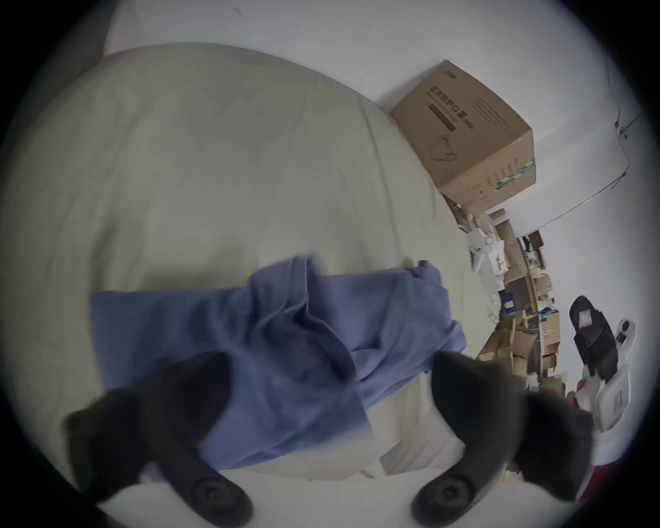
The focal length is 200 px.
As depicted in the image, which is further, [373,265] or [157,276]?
[373,265]

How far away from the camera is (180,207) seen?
5.88 inches

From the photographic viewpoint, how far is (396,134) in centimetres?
67.7

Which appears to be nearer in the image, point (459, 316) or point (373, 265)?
point (373, 265)

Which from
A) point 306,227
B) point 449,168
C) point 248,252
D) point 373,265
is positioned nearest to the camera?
point 248,252

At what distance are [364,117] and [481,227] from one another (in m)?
0.929

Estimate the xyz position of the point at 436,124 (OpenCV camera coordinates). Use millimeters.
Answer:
(478, -629, 644)

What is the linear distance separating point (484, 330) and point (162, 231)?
808 mm

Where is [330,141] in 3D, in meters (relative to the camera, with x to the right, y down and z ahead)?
(0.001, -0.243, 0.337)

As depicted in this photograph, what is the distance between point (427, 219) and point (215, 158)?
1.570 ft

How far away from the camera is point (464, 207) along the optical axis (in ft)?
2.706

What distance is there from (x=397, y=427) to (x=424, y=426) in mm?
76

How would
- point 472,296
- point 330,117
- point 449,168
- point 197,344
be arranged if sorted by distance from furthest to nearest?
point 449,168 > point 472,296 > point 330,117 > point 197,344

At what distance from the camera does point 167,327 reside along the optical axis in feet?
0.337

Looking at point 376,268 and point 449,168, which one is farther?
point 449,168

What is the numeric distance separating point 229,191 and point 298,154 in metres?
0.137

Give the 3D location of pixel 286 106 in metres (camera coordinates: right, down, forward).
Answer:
(-0.091, -0.331, 0.313)

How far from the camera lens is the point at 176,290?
12.7 centimetres

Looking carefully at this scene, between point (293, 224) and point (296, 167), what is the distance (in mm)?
101

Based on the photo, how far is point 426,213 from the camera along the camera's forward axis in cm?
47.2

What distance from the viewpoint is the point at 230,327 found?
130 millimetres

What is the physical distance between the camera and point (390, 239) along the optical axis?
317mm

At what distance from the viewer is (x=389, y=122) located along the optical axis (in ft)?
2.342
